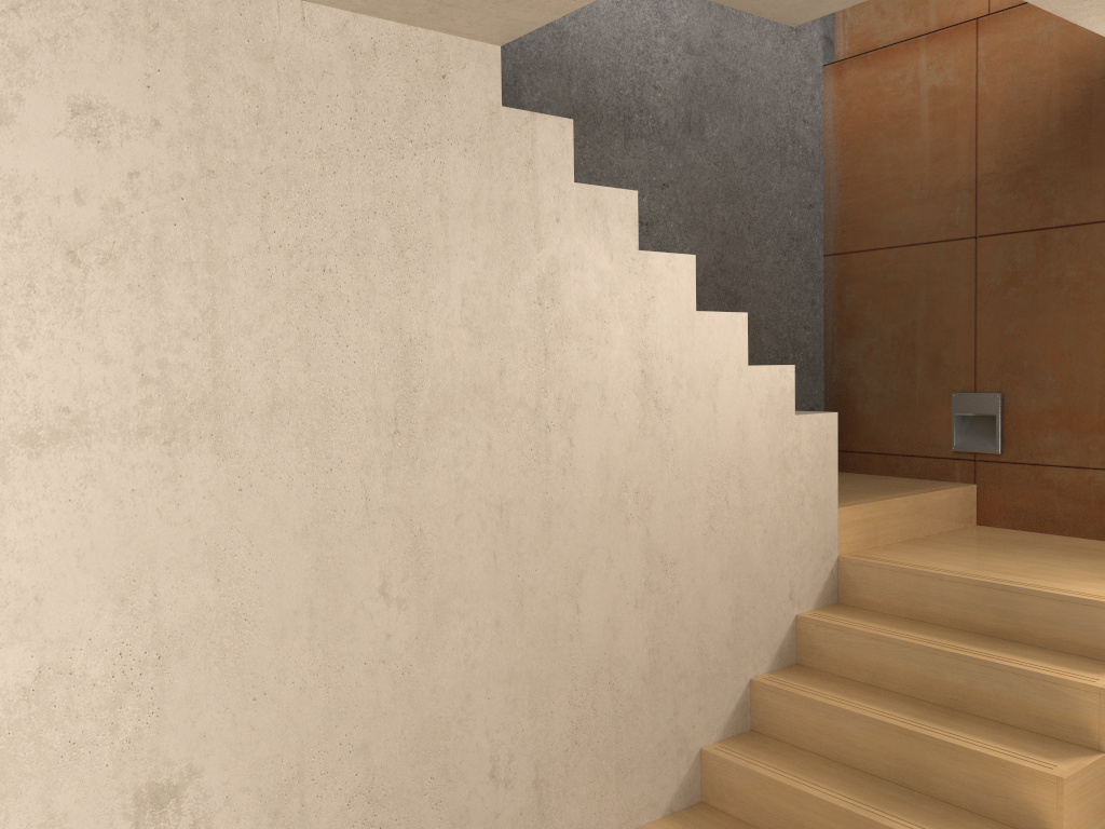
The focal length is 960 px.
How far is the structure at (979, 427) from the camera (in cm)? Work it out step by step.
Edges: (977, 392), (977, 452)
True span ~ 26.3 cm
Span in the image = 452 - 392 = 60 px
Distance from the camera = focal length * true span / span in the image = 960 * 26.3 / 60 = 420.8 cm
